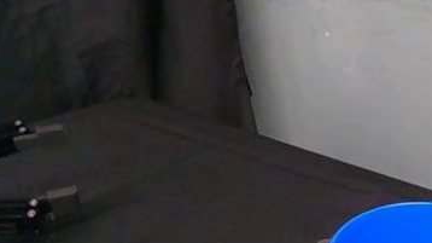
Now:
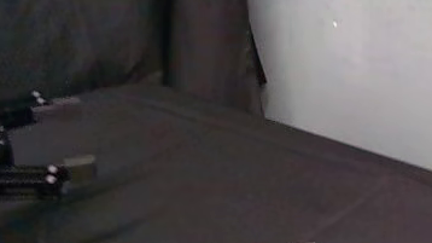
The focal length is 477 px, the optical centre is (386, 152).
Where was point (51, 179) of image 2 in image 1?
[31, 213]
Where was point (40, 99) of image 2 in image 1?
[22, 128]
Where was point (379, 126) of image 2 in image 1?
[373, 136]
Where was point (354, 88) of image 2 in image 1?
[347, 99]
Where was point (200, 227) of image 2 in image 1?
out of view
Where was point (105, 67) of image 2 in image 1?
[95, 83]
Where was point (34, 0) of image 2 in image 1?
[21, 18]
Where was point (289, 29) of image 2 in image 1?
[280, 40]
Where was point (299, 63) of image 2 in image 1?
[292, 73]
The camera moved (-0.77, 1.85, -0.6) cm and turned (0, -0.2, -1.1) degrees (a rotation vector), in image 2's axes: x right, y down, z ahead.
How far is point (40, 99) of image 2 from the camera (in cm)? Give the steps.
Same point in image 1: (22, 128)
Lens distortion: too large to triangulate
Estimated depth: about 38.3 cm
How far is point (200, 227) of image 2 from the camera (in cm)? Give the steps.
Same point in image 1: out of view, so can't triangulate
Estimated depth: about 42.1 cm
